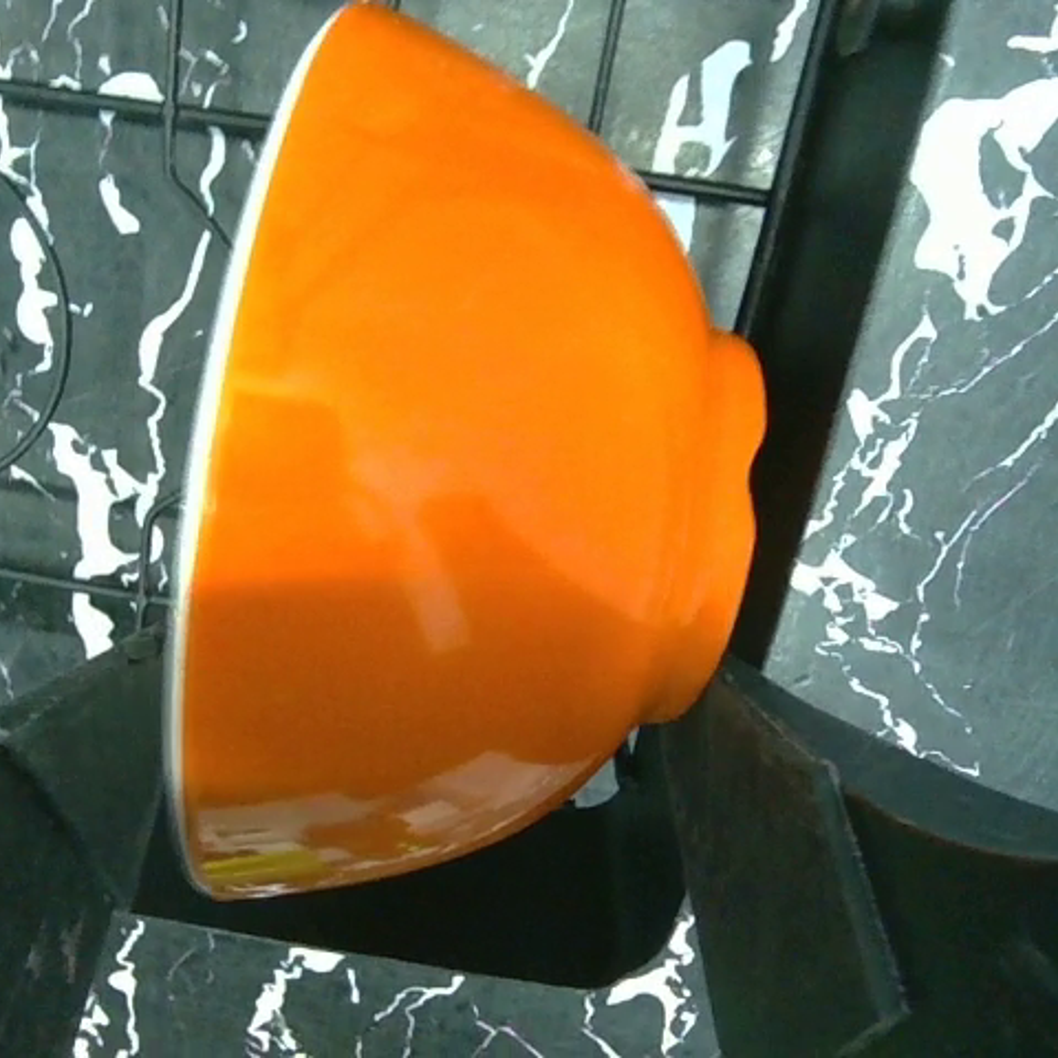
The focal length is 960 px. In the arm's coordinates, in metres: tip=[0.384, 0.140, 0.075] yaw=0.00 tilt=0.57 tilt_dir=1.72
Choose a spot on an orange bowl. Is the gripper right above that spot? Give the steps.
Orange bowl: at (466, 538)
Going straight down, the gripper lands at: (414, 651)
Gap right in the image ≈ 0.011 m
Gap up in the image ≈ 0.033 m
Image right, in the arm's axes = (cos(yaw), sin(yaw)) = (cos(0.00), sin(0.00)) = (1.000, 0.000)
Image up, in the arm's axes = (-sin(yaw), cos(yaw)) = (0.000, 1.000)
Move = gap right × image right + gap up × image up = 0.011 × (1.000, 0.000) + 0.033 × (0.000, 1.000) = (0.011, 0.033) m
Target = tip + move = (0.384, 0.140) + (0.011, 0.033) = (0.395, 0.173) m
Distance to move = √(0.011² + 0.033²) = 0.035 m
Lined up (within 0.02 m)? 0.035 ≥ 0.02, so no
